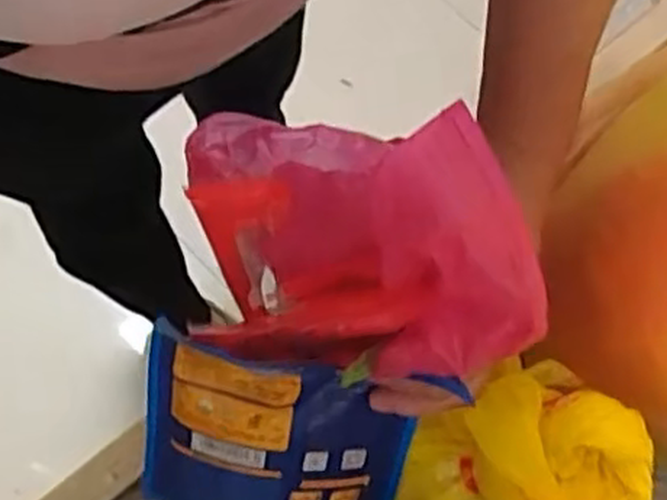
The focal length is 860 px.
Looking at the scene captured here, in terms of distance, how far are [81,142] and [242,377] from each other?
1.241ft

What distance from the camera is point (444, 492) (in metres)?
0.419

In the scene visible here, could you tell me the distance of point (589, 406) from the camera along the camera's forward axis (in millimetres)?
389

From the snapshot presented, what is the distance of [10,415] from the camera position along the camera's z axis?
91.0 cm

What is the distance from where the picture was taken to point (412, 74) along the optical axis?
1337mm

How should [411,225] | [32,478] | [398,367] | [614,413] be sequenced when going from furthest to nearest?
[32,478]
[614,413]
[398,367]
[411,225]

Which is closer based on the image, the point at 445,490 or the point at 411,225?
the point at 411,225

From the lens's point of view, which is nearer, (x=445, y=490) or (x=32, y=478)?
(x=445, y=490)

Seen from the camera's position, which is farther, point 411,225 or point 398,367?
point 398,367

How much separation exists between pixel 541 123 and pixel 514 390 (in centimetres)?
12.2

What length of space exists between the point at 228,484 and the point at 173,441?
0.122 feet

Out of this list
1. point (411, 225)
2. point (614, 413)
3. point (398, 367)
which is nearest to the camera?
point (411, 225)

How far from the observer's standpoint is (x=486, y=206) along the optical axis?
29.7cm

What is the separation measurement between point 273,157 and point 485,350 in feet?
0.578

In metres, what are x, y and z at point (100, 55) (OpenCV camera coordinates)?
(-0.120, -0.099, 0.453)

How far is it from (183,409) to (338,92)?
39.21 inches

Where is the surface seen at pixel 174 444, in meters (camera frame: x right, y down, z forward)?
(-0.079, 0.096, 0.423)

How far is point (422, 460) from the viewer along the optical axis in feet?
1.396

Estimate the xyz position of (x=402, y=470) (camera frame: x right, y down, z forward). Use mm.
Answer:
(35, 113, 435)

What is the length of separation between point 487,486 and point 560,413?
50 millimetres

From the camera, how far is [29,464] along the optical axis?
90.3cm

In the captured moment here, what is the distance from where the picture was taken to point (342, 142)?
0.443 meters

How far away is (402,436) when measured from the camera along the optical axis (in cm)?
42.5
